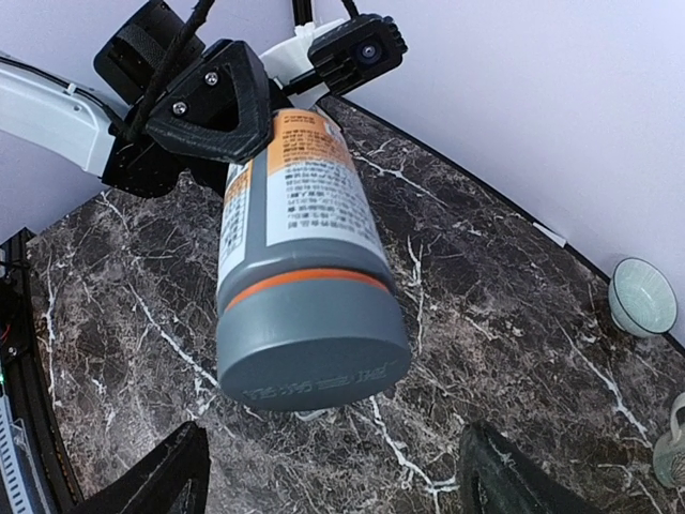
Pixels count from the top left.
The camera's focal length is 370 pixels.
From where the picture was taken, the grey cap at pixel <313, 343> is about 8.0 centimetres away.
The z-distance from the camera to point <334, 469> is 32.2 centimetres.
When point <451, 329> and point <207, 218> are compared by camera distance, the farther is point <207, 218>.
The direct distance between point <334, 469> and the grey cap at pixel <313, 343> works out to 30.8 centimetres.
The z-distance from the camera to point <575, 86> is 35.8 centimetres.
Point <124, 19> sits 48.1 centimetres from the camera.
